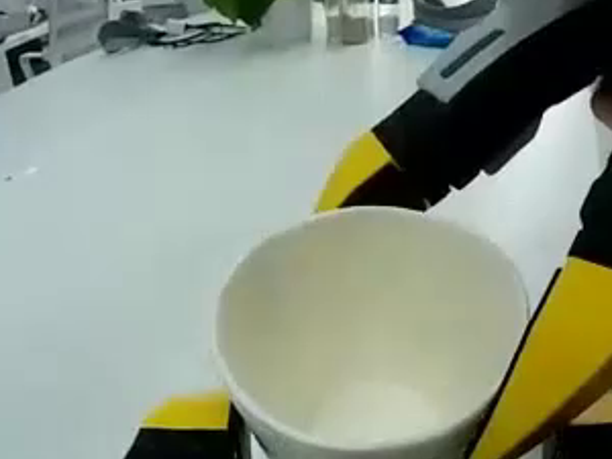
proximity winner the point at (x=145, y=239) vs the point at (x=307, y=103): The point at (x=145, y=239)
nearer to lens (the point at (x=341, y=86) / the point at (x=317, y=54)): The point at (x=341, y=86)
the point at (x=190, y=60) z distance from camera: 76.6 centimetres
